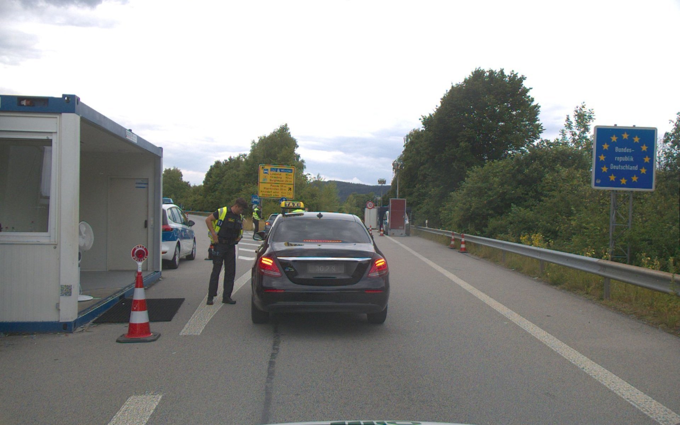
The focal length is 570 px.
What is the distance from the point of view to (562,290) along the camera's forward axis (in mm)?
11922

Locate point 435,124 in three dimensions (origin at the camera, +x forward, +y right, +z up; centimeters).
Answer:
(4321, 683, 613)

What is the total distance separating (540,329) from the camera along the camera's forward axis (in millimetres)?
7752

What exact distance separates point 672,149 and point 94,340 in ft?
46.4

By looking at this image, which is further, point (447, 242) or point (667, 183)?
point (447, 242)

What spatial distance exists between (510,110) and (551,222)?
25563mm

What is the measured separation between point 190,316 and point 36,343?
2106mm

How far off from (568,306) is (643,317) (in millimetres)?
1165

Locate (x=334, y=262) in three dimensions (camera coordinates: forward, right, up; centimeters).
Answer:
(695, -14, -61)

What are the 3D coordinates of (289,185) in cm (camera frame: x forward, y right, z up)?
(5292, -523, 207)

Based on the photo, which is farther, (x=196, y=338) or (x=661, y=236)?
(x=661, y=236)

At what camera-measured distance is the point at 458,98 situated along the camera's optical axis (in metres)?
42.4

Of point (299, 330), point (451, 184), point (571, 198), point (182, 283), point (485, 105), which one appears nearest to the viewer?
point (299, 330)

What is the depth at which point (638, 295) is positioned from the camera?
415 inches

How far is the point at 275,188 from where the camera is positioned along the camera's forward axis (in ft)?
173

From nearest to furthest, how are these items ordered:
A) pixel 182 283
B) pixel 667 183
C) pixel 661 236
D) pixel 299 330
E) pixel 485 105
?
pixel 299 330 → pixel 182 283 → pixel 661 236 → pixel 667 183 → pixel 485 105

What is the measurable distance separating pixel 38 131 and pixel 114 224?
6.14 meters

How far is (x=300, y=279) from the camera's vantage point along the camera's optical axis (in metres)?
6.82

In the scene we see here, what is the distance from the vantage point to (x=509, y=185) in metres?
25.1

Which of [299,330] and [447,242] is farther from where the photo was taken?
[447,242]

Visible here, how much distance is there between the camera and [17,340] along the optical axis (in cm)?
669

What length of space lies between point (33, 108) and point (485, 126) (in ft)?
122

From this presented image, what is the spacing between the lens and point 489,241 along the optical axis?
21.0 m
